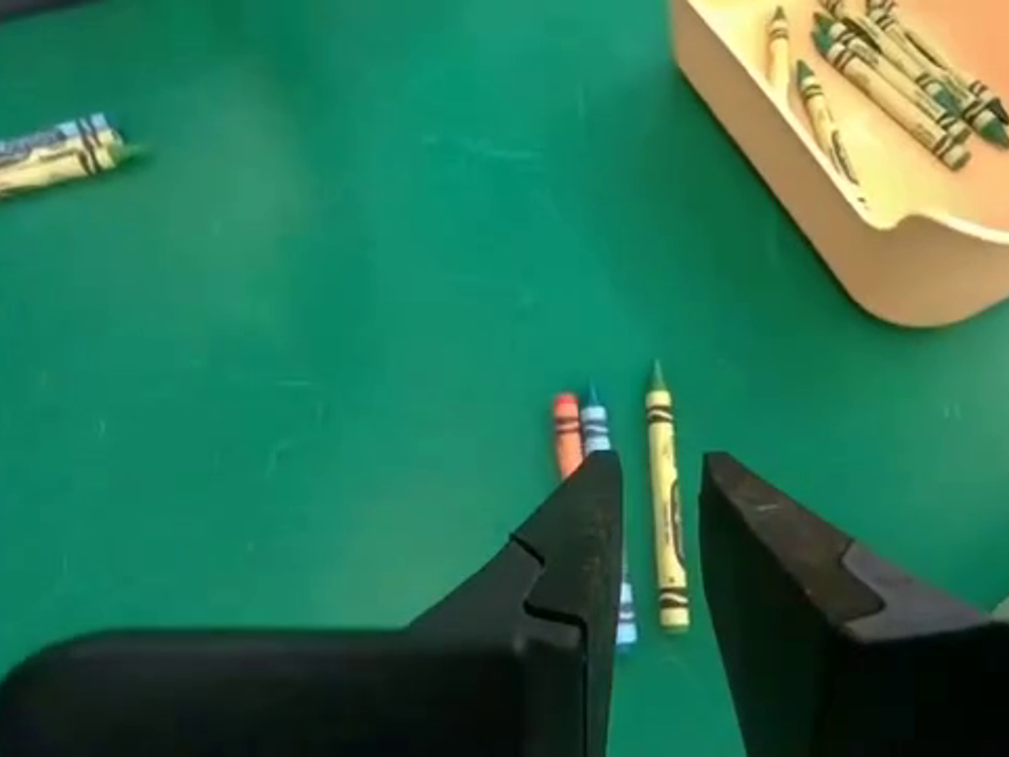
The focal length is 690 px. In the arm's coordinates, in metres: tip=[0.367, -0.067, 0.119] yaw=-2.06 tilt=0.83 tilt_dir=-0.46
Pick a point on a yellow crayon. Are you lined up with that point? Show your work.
Yellow crayon: pixel (663, 505)
Going straight down, the gripper lands at: (654, 598)
Gap right in the image ≈ 0.003 m
Gap up in the image ≈ 0.029 m
Image right, in the arm's axes = (cos(yaw), sin(yaw)) = (cos(-2.06), sin(-2.06)) = (-0.470, -0.883)
Image up, in the arm's axes = (-sin(yaw), cos(yaw)) = (0.883, -0.470)
Move = gap right × image right + gap up × image up = 0.003 × (-0.470, -0.883) + 0.029 × (0.883, -0.470) = (0.024, -0.016) m
Target = tip + move = (0.367, -0.067) + (0.024, -0.016) = (0.391, -0.083) m
Distance to move = √(0.024² + (-0.016)²) = 0.029 m
Lined up (within 0.02 m)? 0.029 ≥ 0.02, so no
